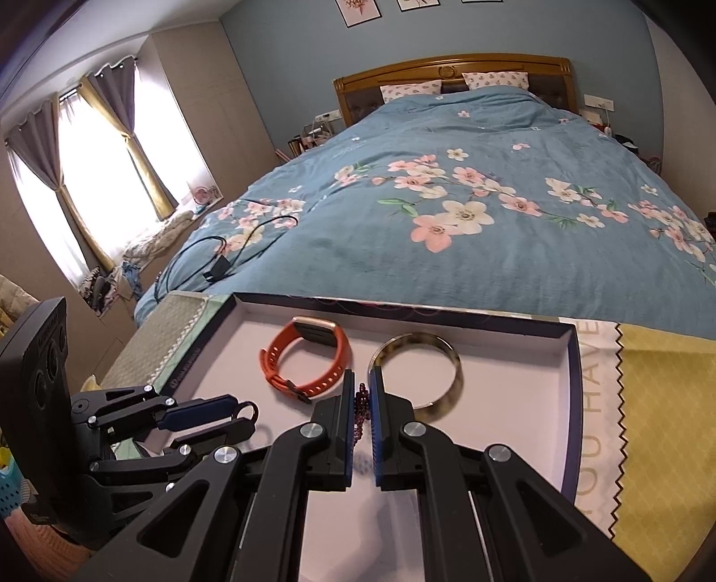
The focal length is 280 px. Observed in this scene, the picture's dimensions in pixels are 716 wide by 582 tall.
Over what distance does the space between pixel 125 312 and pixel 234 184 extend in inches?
57.43

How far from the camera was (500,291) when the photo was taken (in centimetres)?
31.4

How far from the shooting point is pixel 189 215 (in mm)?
1876

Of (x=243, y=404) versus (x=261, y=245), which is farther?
(x=261, y=245)

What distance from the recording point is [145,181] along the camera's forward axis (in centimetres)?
164.0

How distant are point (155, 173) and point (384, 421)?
8.754ft

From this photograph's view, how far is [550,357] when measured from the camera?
14.8 centimetres

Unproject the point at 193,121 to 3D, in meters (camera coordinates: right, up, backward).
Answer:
(-1.393, 1.591, -1.588)

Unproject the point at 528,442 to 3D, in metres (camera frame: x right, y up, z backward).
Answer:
(0.097, -0.076, -0.123)

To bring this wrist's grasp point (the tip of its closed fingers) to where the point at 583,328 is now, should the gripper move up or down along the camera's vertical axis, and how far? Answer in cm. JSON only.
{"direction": "up", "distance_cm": 2.3}

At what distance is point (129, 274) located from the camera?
4.788 feet

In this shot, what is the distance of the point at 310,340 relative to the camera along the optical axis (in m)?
0.223

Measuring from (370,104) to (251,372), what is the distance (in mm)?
2183

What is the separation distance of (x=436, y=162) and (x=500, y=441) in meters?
0.652

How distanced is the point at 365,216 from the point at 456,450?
433 mm

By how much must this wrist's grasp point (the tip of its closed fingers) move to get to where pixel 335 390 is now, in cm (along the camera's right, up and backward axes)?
(-1.8, -2.0, -5.7)

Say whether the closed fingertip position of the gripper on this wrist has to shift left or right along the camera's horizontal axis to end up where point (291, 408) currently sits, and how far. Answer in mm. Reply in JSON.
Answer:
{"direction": "left", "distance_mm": 50}

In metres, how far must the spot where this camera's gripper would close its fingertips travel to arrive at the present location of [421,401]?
0.055

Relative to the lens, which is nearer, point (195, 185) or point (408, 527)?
point (408, 527)

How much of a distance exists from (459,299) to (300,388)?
9.54 inches

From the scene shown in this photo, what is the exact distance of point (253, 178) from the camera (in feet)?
7.569

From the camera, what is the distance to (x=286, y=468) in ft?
0.204

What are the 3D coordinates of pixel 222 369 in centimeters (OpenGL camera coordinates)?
(-13.1, -5.6, -23.6)

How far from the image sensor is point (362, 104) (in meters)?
1.698

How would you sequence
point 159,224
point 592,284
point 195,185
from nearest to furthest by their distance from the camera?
1. point 592,284
2. point 159,224
3. point 195,185

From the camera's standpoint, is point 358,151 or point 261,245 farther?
point 358,151

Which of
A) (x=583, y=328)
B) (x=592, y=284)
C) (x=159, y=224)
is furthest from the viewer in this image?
(x=159, y=224)
